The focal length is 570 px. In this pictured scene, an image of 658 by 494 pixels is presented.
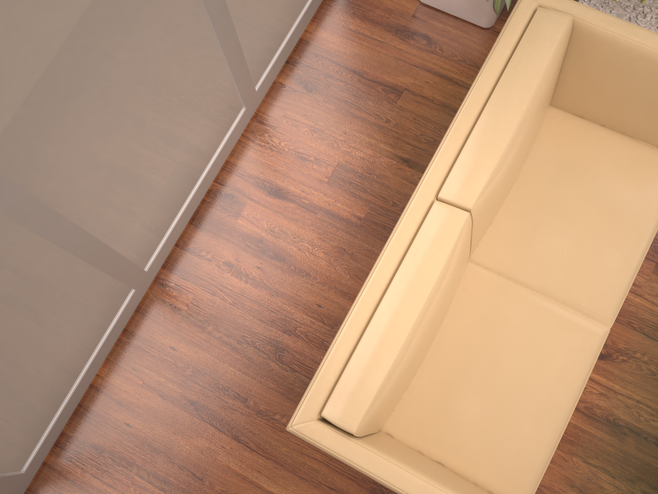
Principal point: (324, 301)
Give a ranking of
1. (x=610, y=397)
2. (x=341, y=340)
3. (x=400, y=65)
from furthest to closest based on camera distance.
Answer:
(x=400, y=65) → (x=610, y=397) → (x=341, y=340)

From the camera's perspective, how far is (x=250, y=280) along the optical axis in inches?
106

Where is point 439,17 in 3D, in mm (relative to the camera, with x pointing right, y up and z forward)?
(588, 1462, 2912)

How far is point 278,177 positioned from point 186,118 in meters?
0.60

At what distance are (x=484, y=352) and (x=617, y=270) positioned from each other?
60 centimetres

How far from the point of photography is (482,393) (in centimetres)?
210

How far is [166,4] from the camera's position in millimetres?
1875

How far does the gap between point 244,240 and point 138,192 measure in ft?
2.02

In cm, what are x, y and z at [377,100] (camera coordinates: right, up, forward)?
(26, 101, 284)

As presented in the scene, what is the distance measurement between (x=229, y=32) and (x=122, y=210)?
2.75 feet

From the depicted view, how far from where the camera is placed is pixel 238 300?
8.80ft

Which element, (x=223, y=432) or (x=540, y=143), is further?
(x=223, y=432)

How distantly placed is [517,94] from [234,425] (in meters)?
1.76

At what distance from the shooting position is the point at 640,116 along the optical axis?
2.18 meters

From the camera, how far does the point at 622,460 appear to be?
2.41m

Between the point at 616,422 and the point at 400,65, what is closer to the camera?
the point at 616,422

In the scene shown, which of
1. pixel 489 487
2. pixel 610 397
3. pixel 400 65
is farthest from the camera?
pixel 400 65

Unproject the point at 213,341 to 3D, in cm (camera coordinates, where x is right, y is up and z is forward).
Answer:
(-52, -19, 265)

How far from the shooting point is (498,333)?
2.15 metres

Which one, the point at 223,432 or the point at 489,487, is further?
the point at 223,432

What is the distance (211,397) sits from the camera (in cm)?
260

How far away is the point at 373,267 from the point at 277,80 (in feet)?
4.99

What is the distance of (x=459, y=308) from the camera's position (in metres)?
2.19
